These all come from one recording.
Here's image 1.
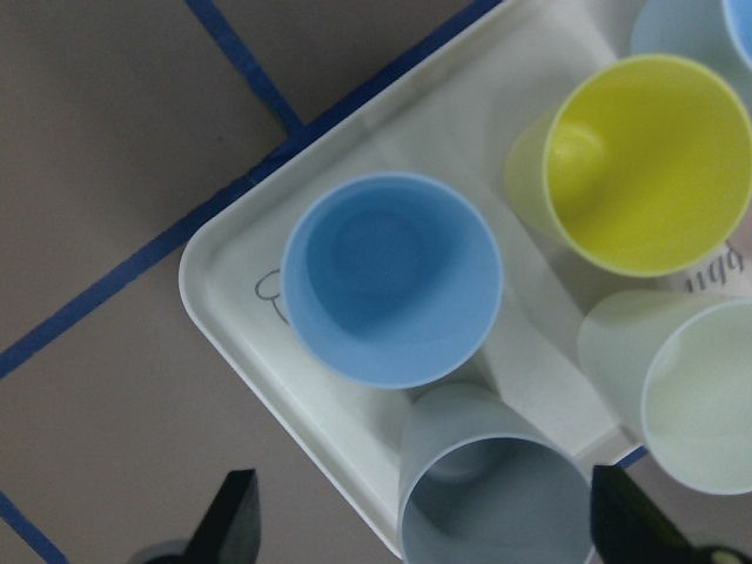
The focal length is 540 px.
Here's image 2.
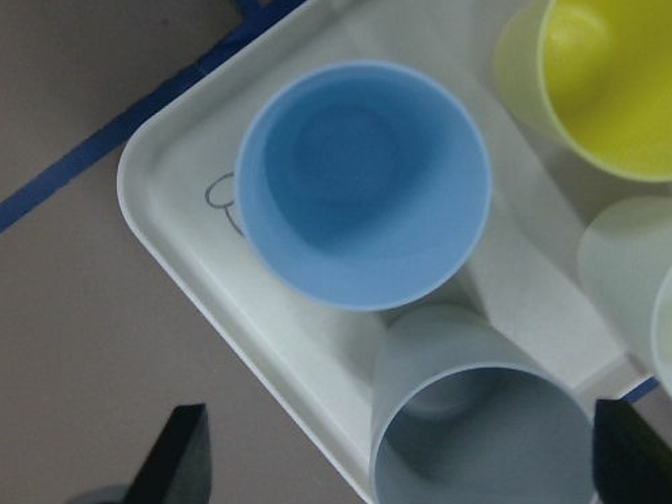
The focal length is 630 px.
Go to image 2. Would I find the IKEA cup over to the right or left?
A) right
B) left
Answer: A
